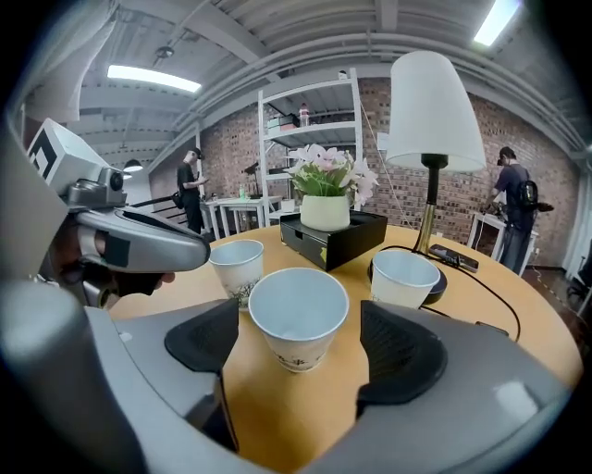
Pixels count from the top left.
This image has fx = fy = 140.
How far are the flower pot seen at (326, 212) and point (351, 186) from each other? (in millimeters) A rough figure will do. -> 82mm
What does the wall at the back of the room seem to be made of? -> Brick
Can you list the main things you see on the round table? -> Cups, potted flowers, a dark box, a lamp
Looking at this photo, what's the depth of the flower pot seen at (326, 212)? (in millimeters) A rough figure will do. -> 299mm
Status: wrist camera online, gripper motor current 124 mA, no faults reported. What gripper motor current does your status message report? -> 124 mA
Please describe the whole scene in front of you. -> I'm looking across a round wooden-topped table in a workshop-like room, with several objects set out on it and a gripper's jaws close to the camera. Behind it are a white shelving unit, a brick wall and two people in dark clothes standing near other tables. Bright strip lights hang from the pale ceiling.
